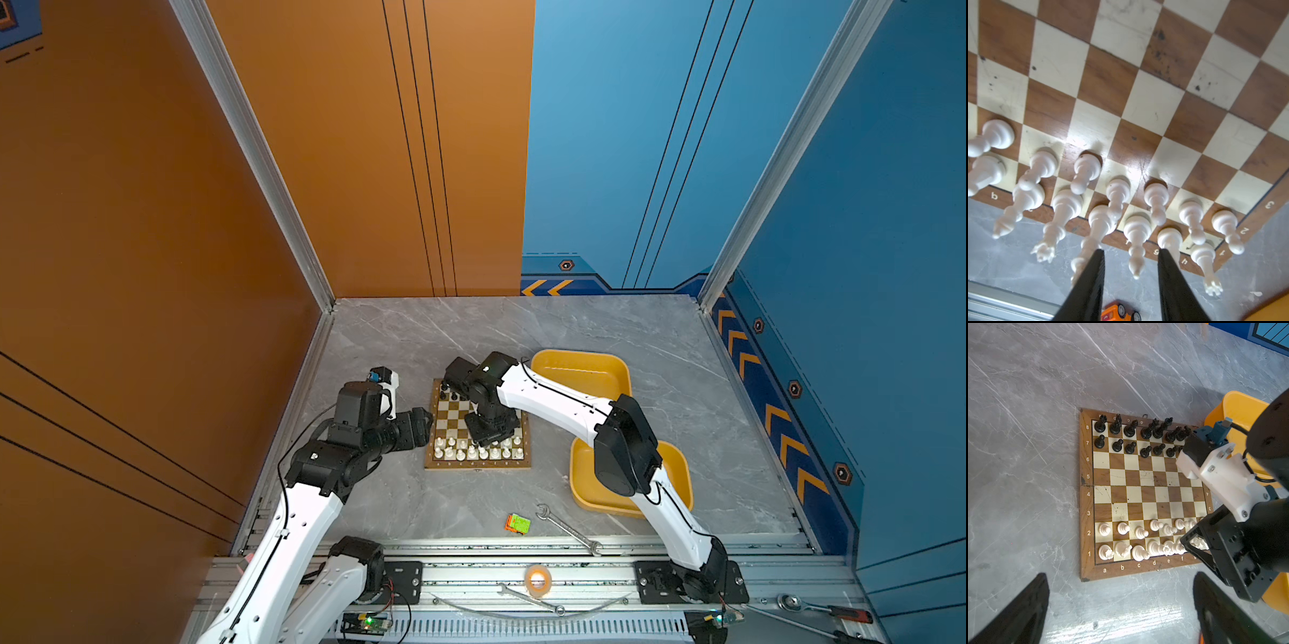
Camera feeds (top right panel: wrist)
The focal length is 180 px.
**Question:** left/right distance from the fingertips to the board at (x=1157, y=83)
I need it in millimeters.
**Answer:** About 15 millimeters right, I think.

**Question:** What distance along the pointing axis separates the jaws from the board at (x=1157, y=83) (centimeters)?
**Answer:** 3.5 centimeters.

